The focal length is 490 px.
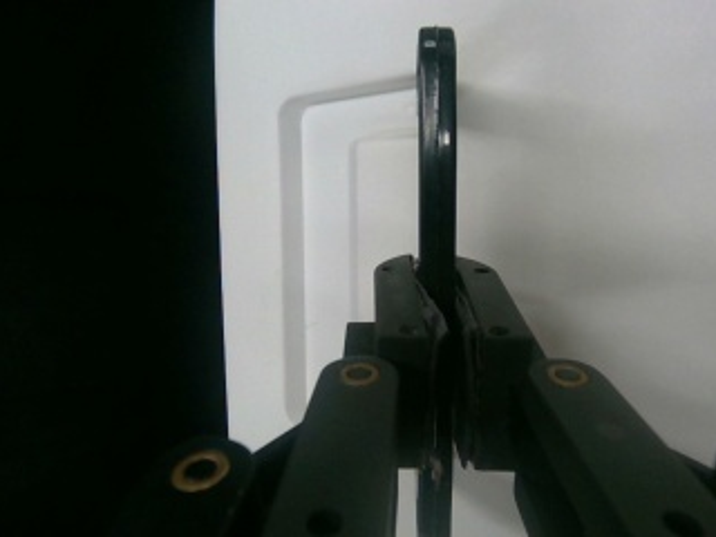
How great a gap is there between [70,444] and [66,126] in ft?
1.991

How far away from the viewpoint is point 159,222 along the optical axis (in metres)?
1.051

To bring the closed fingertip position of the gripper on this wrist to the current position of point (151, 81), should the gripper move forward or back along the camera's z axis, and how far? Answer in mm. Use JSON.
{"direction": "forward", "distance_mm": 895}

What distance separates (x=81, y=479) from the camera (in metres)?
0.996

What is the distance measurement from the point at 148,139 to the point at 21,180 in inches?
9.21

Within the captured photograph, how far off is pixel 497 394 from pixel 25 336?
3.455 ft

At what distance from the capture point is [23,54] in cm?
87.5

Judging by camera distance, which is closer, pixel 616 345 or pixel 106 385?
pixel 616 345

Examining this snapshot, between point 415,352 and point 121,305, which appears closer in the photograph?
point 415,352

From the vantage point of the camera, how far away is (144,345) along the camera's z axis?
1048 millimetres

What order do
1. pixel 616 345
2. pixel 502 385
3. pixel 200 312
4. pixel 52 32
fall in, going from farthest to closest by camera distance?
pixel 200 312
pixel 52 32
pixel 616 345
pixel 502 385

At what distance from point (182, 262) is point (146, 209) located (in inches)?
5.25

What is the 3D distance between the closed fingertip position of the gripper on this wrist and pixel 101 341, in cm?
103.9

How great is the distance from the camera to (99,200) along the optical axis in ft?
3.220

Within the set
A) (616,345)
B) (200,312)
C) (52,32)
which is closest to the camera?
(616,345)

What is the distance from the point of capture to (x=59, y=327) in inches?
37.43

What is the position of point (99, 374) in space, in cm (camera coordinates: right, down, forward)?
(-51.3, 21.2, 100.0)

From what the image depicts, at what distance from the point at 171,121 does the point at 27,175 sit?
27.9cm

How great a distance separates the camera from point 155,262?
3.452 ft

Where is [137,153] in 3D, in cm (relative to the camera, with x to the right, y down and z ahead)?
(-44.3, -23.3, 100.8)

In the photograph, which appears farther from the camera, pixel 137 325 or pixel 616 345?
pixel 137 325

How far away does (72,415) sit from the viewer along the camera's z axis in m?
0.975

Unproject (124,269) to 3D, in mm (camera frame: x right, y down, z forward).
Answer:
(-473, 2, 1018)

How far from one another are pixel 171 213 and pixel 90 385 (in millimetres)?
379

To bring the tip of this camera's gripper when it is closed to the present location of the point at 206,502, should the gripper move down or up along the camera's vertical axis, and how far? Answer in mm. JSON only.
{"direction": "down", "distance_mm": 18}

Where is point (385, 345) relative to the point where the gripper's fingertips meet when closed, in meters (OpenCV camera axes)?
(-0.011, 0.006, -0.033)

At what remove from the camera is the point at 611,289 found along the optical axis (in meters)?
0.185
